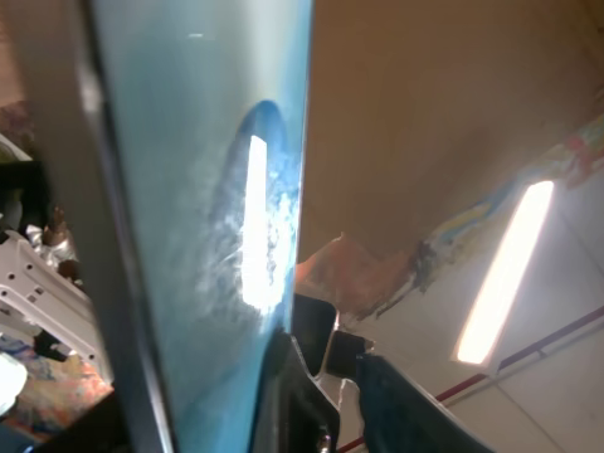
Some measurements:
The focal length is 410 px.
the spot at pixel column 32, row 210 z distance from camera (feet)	5.0
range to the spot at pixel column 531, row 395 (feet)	9.3
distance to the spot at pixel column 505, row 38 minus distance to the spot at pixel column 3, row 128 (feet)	-3.5
